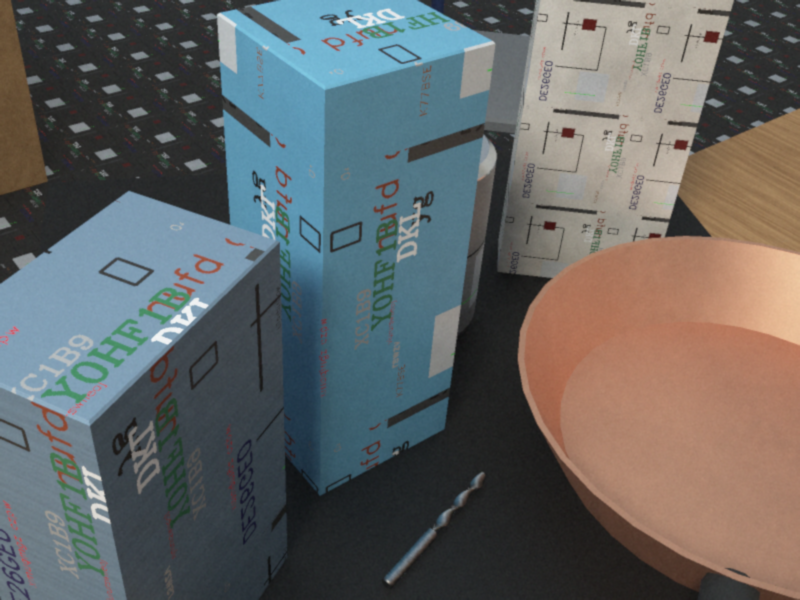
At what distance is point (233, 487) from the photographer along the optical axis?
0.32 meters

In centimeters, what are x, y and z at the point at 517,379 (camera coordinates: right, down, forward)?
(6.2, 4.2, 49.0)

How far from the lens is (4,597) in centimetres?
31.2

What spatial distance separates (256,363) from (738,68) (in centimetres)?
315.3

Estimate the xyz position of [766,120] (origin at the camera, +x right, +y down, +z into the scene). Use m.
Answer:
(1.119, -0.548, 2.821)

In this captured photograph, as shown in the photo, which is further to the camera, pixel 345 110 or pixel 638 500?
pixel 638 500

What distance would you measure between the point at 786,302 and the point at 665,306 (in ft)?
0.22

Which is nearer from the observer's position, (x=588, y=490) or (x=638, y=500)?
(x=588, y=490)

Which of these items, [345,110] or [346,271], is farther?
[346,271]

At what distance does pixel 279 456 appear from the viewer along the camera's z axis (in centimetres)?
34.9

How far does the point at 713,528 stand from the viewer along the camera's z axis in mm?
415

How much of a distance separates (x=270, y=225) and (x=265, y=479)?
0.321 feet

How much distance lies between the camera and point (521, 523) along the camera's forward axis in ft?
1.36

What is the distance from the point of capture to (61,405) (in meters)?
0.23

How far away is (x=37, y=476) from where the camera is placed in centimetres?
25.3

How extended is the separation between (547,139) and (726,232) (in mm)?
181

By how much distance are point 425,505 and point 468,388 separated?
0.08 m

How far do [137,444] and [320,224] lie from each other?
0.11 m

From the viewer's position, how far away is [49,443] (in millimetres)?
240

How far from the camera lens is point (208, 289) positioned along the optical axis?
0.882ft

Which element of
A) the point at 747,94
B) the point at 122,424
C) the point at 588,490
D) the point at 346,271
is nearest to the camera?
the point at 122,424

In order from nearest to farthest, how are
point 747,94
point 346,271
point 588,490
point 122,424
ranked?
point 122,424, point 346,271, point 588,490, point 747,94

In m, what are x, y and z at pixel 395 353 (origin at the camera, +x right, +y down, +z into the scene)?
(-0.002, 0.023, 0.397)
